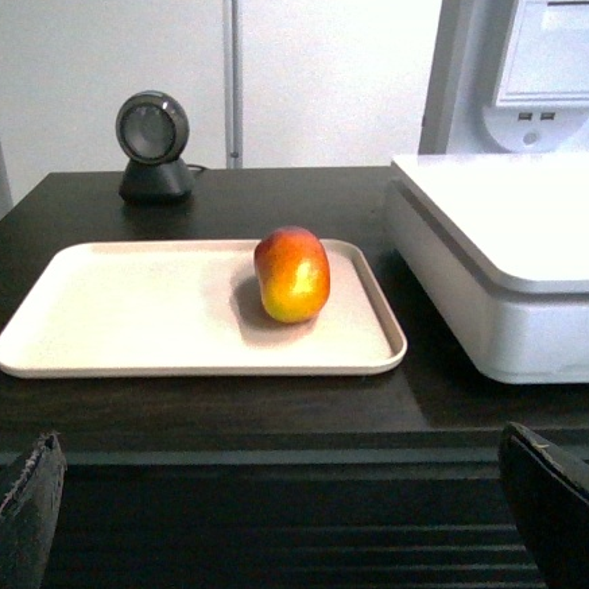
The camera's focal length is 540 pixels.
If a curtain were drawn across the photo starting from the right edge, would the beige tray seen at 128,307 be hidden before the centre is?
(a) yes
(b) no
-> b
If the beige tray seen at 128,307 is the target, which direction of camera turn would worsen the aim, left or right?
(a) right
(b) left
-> a
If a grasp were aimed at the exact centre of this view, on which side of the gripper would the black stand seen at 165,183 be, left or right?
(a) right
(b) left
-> b
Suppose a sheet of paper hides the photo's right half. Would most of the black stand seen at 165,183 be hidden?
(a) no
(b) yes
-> a
